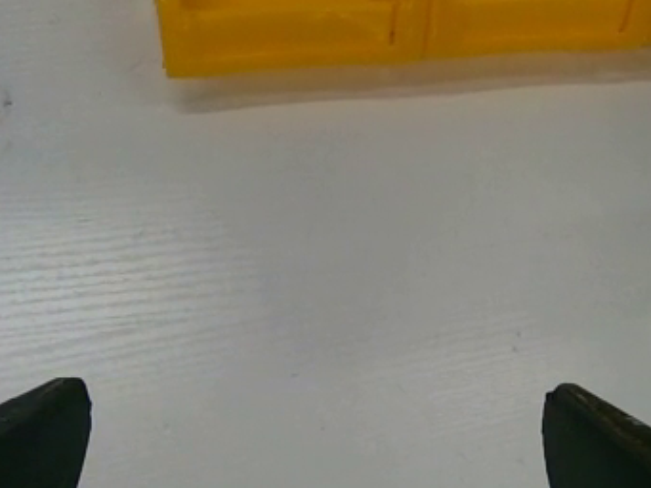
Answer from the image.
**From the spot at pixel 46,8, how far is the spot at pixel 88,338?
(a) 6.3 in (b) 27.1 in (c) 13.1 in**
(a) 6.3 in

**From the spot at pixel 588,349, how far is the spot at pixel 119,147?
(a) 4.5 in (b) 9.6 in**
(b) 9.6 in

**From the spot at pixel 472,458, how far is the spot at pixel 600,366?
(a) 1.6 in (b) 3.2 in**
(b) 3.2 in

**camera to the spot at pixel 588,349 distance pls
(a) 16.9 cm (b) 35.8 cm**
(b) 35.8 cm

